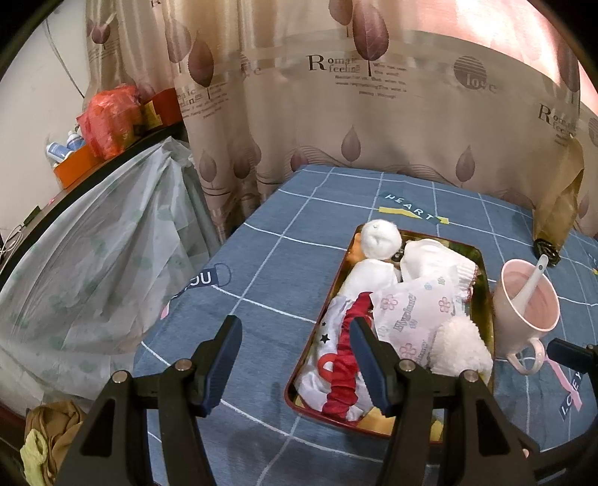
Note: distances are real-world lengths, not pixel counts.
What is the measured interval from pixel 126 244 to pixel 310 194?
518 mm

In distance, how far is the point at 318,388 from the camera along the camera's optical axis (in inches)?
6.20

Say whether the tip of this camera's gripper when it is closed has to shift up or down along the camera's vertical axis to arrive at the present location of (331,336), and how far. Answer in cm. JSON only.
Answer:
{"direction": "down", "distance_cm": 3.3}

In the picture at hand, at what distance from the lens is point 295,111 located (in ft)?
1.582

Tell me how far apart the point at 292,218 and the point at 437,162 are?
0.365 m

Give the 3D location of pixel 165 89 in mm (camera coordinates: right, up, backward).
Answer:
(-406, 527, -489)

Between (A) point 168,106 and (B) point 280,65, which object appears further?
(A) point 168,106

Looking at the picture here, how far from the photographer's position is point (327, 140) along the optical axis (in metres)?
0.509

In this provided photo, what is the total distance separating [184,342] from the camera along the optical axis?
0.245 m

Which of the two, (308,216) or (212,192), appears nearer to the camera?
(308,216)

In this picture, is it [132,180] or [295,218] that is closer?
[295,218]

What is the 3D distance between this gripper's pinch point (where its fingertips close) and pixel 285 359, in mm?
117

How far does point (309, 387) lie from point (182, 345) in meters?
0.170

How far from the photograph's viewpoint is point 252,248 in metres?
0.350

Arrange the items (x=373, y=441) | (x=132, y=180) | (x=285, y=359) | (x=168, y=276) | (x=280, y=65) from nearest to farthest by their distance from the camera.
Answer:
1. (x=373, y=441)
2. (x=285, y=359)
3. (x=280, y=65)
4. (x=132, y=180)
5. (x=168, y=276)

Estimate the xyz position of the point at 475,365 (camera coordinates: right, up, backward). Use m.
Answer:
(0.126, -0.076, -0.110)

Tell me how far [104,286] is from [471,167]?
0.989m

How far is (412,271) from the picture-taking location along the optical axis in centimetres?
19.9

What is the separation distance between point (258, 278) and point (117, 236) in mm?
486

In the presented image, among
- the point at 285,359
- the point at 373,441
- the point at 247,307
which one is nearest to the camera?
the point at 373,441

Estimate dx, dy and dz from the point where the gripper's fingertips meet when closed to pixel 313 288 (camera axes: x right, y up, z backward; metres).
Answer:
(0.024, -0.005, -0.156)

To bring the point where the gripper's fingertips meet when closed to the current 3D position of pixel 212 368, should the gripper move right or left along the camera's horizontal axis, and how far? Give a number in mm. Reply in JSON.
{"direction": "left", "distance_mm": 30}

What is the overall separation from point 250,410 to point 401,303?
0.172m

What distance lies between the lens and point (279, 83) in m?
0.425

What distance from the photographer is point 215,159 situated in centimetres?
54.6

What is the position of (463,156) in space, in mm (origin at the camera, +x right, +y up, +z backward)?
(382, 230, -378)

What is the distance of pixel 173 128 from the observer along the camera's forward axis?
1.926 feet
